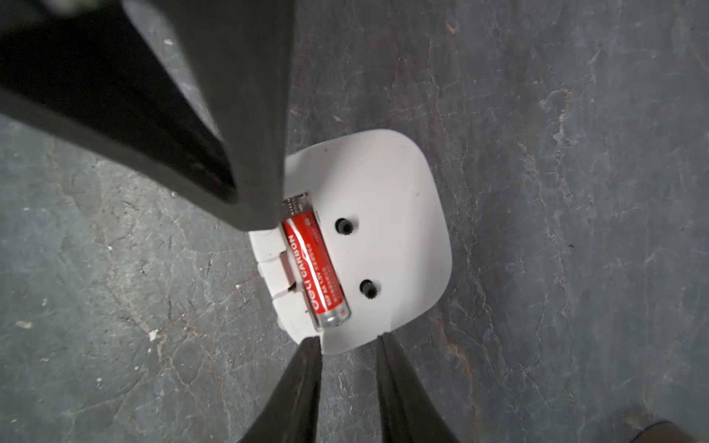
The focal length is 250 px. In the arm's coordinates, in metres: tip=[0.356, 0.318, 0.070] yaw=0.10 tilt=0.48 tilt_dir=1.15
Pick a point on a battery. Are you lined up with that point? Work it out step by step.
Battery: pixel (321, 285)
Spot straight below the gripper: (337, 324)
Gap right in the image ≈ -0.007 m
Gap up in the image ≈ 0.019 m
Image right, in the arm's axes = (cos(yaw), sin(yaw)) = (cos(0.10), sin(0.10)) = (0.995, 0.100)
Image up, in the arm's axes = (-sin(yaw), cos(yaw)) = (-0.100, 0.995)
Move = gap right × image right + gap up × image up = -0.007 × (0.995, 0.100) + 0.019 × (-0.100, 0.995) = (-0.009, 0.018) m
New position = tip + move = (0.356, 0.318) + (-0.009, 0.018) = (0.347, 0.336) m
Length of the move = √((-0.009)² + 0.018²) = 0.02012 m
Lined up (within 0.02 m)? 0.02012 ≥ 0.02, so no
